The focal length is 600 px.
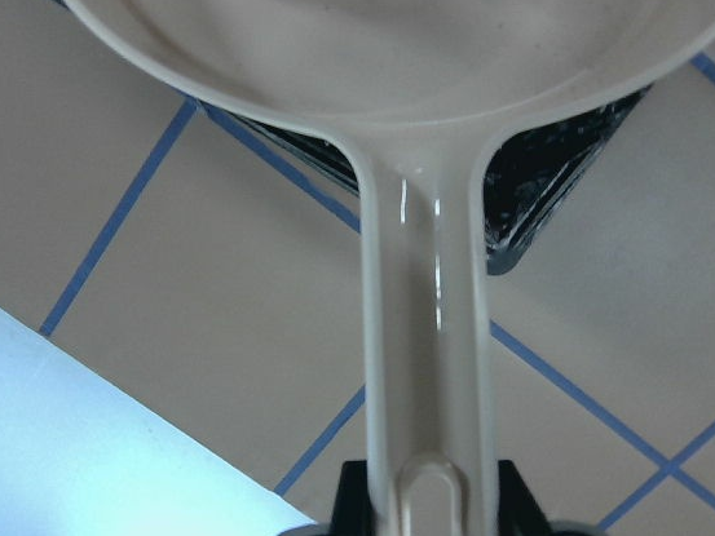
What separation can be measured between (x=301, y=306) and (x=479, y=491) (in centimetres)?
33.9

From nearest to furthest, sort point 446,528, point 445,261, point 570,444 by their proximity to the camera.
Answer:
point 446,528
point 445,261
point 570,444

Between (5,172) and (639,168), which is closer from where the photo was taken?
(639,168)

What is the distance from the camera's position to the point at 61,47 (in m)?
0.43

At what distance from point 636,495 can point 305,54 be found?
46.0 cm

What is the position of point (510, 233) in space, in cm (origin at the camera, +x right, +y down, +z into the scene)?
(8.9, -2.0, 34.9)

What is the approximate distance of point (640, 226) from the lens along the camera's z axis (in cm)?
42.4

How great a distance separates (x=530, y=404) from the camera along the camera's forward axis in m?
0.47

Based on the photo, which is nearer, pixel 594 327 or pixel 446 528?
pixel 446 528

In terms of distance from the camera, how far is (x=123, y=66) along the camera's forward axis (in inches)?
16.93

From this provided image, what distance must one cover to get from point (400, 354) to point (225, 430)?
39.2 cm

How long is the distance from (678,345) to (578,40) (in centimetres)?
33.8

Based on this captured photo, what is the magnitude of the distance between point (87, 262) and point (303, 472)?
0.24m

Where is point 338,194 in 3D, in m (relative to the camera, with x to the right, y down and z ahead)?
(-0.014, -0.054, 0.439)

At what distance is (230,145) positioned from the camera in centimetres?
43.7

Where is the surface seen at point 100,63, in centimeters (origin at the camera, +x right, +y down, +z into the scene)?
(-18.0, -14.3, 43.0)

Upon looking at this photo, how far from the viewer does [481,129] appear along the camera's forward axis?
15.5 centimetres

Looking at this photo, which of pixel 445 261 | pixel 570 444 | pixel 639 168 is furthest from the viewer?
pixel 570 444

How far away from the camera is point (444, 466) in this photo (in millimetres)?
137

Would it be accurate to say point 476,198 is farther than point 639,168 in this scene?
No

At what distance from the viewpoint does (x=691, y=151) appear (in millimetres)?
408

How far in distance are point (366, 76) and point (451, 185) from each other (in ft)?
0.20

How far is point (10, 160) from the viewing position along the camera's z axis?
1.488 feet
